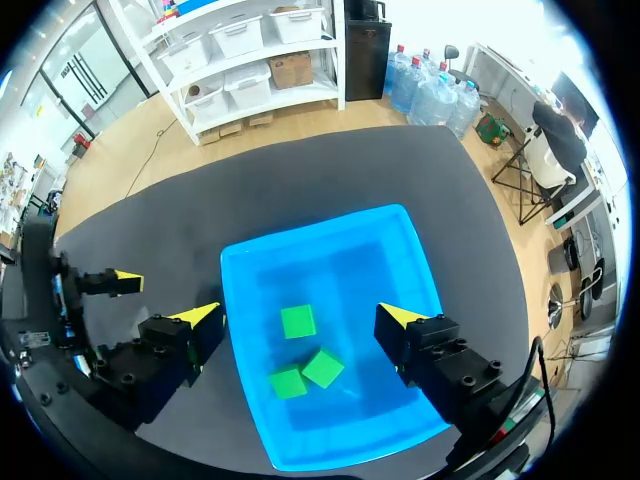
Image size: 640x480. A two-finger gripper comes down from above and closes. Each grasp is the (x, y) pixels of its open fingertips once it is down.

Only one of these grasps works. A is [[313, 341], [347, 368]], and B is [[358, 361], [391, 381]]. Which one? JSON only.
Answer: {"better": "A", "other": "misses"}

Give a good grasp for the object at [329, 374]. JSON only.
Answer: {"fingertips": [[317, 340], [332, 383]]}

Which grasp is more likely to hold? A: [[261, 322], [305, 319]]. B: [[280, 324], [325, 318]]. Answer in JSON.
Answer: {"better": "B", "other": "finger_hits_object"}

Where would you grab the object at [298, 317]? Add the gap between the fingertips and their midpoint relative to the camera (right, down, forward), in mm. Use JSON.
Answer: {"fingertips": [[278, 324], [325, 315]], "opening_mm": 49, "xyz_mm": [-6, 88, 203]}

